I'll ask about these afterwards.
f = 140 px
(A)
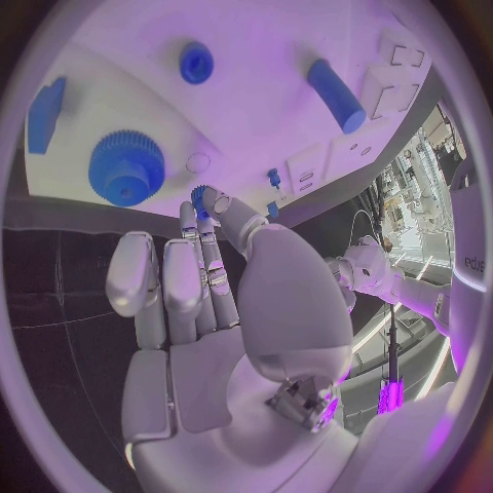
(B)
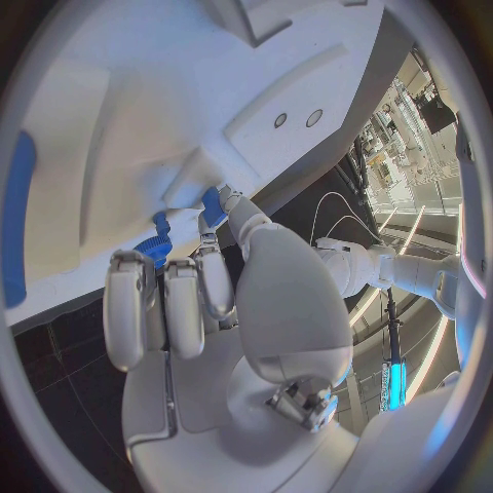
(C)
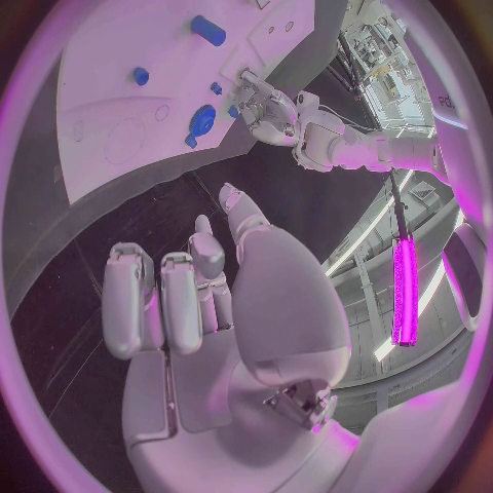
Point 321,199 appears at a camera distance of 1.000 m.
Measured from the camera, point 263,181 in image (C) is 0.955 m away.
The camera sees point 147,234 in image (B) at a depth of 0.132 m.
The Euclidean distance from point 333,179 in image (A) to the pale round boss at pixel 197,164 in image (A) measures 0.283 m.
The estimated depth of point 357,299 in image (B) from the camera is 1.043 m.
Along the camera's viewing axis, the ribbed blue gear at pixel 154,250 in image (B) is 0.147 m out.
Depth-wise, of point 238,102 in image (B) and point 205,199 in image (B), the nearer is point 238,102 in image (B).
